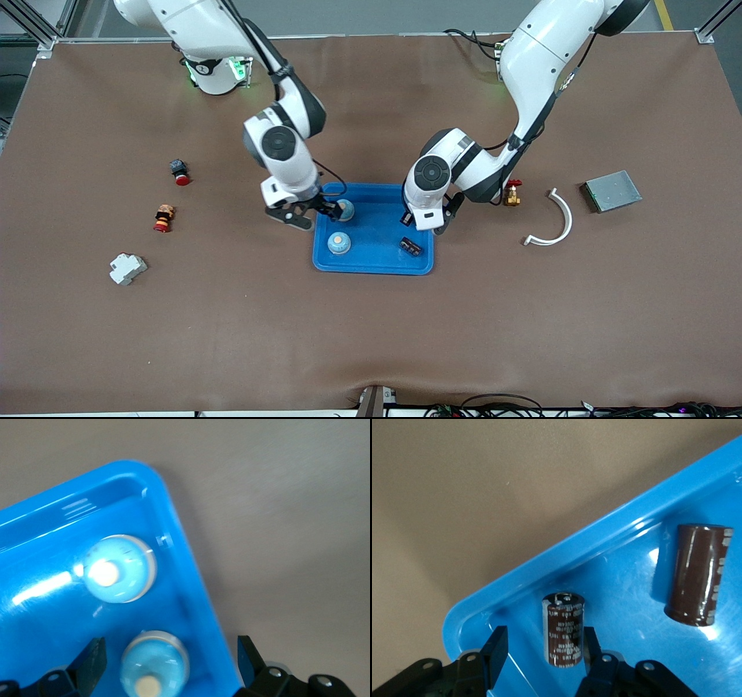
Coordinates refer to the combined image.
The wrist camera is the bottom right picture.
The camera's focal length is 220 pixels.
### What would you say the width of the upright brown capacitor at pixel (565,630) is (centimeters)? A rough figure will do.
3 cm

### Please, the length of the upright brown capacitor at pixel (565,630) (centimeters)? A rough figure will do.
5 cm

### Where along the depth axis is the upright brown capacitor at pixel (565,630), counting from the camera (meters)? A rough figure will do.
0.15 m

